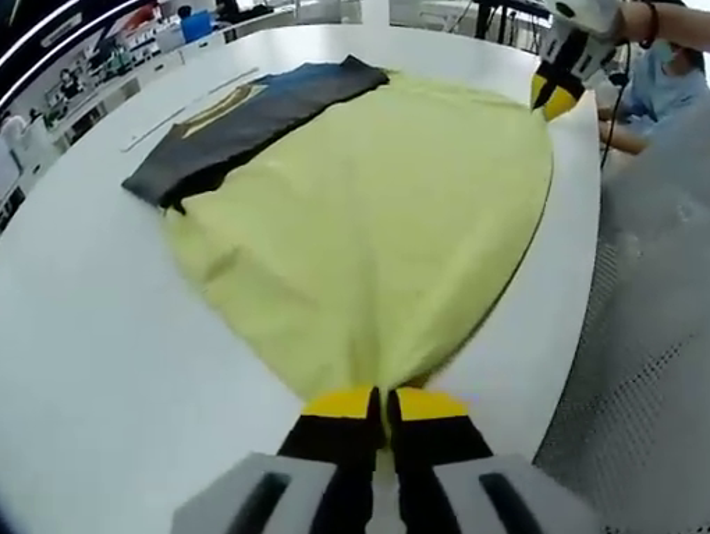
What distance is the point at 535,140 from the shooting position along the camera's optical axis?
219 millimetres

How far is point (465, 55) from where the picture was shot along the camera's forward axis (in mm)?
402

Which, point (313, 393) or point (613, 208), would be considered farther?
point (613, 208)

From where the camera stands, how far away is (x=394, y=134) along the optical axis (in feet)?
0.76

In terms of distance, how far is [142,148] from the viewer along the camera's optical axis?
12.57 inches

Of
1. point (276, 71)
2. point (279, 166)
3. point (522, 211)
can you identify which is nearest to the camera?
point (522, 211)

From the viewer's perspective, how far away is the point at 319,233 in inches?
6.84

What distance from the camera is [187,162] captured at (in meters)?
0.25

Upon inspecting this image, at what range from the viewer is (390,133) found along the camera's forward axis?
0.23 meters

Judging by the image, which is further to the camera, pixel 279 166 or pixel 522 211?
pixel 279 166

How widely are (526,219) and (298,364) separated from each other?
0.527 feet

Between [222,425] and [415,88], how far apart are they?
361 millimetres

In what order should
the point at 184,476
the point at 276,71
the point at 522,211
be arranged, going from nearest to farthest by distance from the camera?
the point at 184,476, the point at 522,211, the point at 276,71

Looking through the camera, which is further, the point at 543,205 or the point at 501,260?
the point at 543,205

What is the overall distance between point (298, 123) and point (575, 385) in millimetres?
301

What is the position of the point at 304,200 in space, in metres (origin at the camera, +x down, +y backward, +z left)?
(-0.045, -0.193, 0.035)

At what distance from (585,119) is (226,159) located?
0.42 m

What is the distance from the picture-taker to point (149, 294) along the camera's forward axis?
167 mm

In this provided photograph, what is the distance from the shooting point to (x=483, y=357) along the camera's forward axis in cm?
12.4

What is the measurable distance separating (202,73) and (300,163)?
608 mm

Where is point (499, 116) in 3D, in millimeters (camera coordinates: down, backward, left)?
(-155, -247, -145)

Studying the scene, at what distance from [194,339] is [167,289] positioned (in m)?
0.05

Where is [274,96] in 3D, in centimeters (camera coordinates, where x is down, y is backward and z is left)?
(-20.9, -31.2, 10.3)
